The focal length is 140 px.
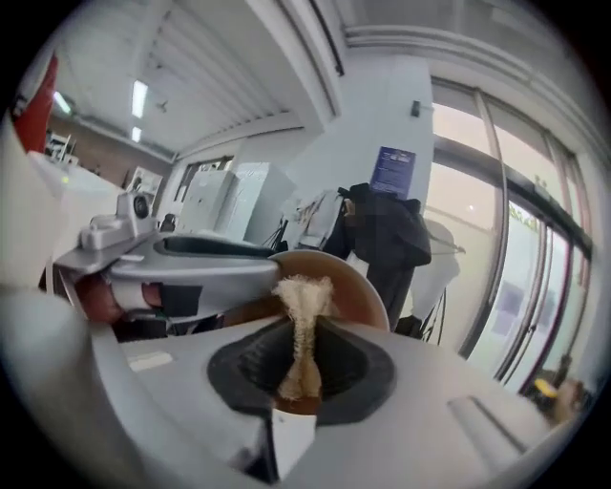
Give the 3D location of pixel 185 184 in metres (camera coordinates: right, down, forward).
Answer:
(-3.431, -1.691, 3.167)

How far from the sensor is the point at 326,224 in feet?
2.543

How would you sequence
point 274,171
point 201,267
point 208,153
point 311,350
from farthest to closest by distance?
1. point 208,153
2. point 274,171
3. point 311,350
4. point 201,267

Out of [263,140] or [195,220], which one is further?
[263,140]

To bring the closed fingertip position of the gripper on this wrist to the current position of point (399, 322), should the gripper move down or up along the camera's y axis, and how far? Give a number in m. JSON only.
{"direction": "down", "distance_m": 0.351}

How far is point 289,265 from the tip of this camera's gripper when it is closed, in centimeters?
3.7

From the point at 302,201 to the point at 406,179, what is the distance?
80.8 centimetres

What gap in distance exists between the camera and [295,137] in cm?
143.7

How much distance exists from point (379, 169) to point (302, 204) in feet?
2.354

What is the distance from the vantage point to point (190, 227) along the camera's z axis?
1.202m

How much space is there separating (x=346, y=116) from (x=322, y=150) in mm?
533

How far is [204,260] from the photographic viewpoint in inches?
3.05

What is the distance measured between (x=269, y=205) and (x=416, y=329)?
1303 millimetres

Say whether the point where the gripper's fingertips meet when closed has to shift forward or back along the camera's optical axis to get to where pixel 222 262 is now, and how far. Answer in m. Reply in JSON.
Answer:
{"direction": "back", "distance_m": 0.023}

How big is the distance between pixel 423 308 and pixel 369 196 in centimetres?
66.1

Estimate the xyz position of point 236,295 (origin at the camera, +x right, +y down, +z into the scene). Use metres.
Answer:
(-0.046, 0.033, 0.086)

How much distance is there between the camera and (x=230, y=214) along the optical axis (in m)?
1.125

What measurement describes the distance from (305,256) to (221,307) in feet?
0.220

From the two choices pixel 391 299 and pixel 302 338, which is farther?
pixel 391 299

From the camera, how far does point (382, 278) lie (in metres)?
0.579

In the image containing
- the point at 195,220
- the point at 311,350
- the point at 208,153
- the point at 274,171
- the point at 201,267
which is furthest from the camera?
the point at 208,153

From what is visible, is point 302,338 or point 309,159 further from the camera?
point 309,159

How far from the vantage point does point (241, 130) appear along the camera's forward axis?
5.999 feet

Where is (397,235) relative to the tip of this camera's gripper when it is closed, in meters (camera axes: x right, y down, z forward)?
(0.365, -0.090, 0.408)

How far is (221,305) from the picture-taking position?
0.080m

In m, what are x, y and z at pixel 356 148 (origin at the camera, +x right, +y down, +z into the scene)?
(0.442, -0.862, 1.111)

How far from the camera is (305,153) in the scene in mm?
1338
